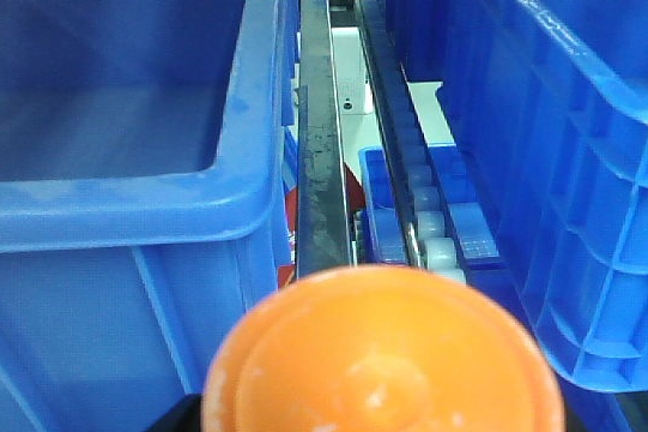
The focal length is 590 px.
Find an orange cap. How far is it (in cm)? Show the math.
Location: (383, 413)
Endpoints: (203, 420), (563, 420)
Size in pixels = 563 − 203 = 360 px
Real size ≈ 4.8 cm
Distance from the camera = focal length × real size ÷ size in pixels = 590 × 4.8 ÷ 360 = 7.9 cm
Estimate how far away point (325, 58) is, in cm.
61.8
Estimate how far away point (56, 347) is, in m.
0.230
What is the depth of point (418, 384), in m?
0.079
